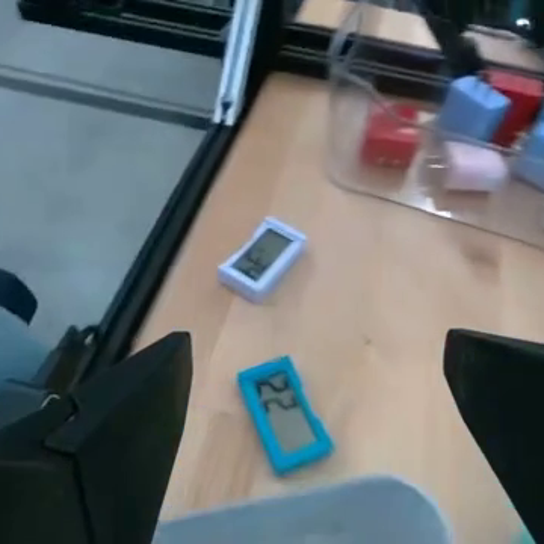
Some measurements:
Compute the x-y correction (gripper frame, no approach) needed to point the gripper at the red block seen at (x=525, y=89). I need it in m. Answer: It's 0.201m to the right and 0.054m up.
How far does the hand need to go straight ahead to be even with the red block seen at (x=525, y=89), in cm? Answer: The red block seen at (x=525, y=89) is 35.5cm ahead.
